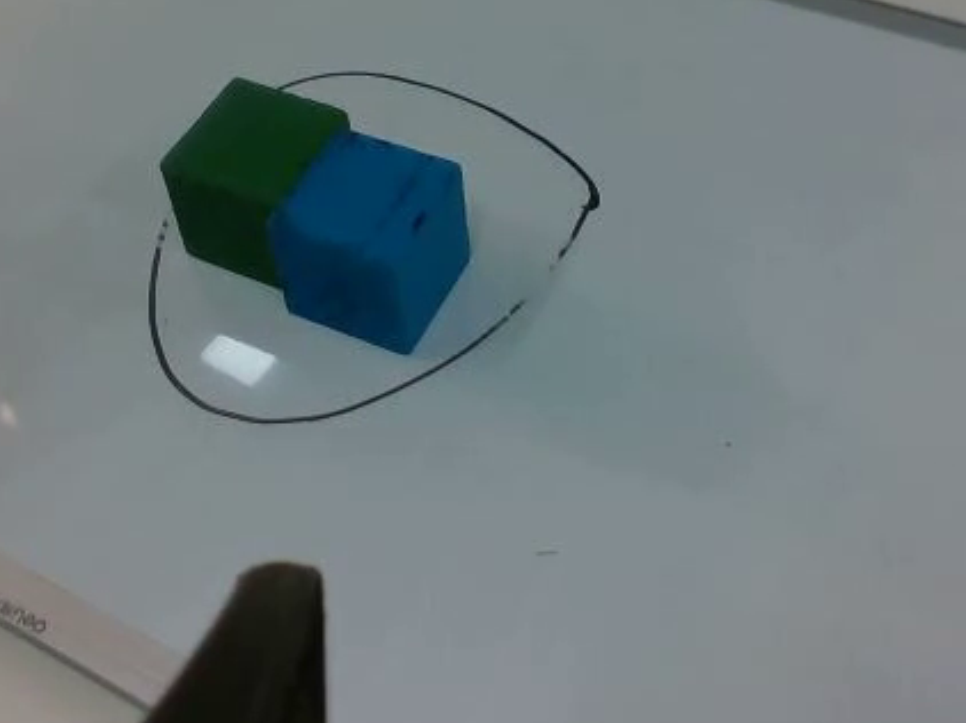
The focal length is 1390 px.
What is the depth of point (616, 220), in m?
0.515
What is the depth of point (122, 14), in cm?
62.5
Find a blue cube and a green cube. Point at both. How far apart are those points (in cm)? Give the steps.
Blue cube: pixel (371, 243), depth ≈ 44.7 cm
Green cube: pixel (234, 165), depth ≈ 47.5 cm
Gap in the image plane ≈ 5.4 cm
Depth gap = 47.5 − 44.7 = 2.8 cm
Total distance = √(gap in the image plane² + depth gap²) = √(5.4² + 2.8²) = 6.1 cm
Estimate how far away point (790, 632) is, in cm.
40.4
